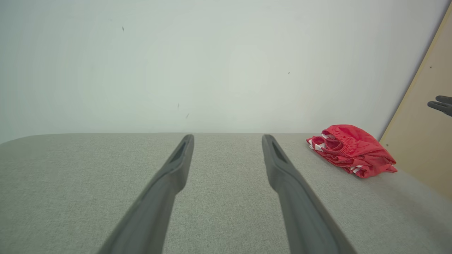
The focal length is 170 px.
The red garment — how long is it? Use centimeters. Tell me briefly. -> Along its longest axis, the red garment measures 20.1 cm.
